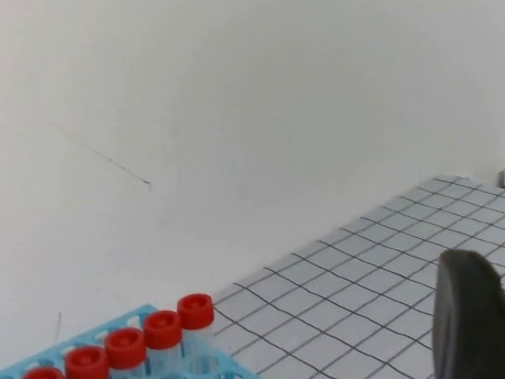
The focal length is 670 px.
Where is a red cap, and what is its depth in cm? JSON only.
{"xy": [195, 307], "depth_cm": 51.6}
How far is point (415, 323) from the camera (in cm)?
66.5
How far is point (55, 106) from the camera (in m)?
0.56
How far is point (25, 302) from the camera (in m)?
0.58
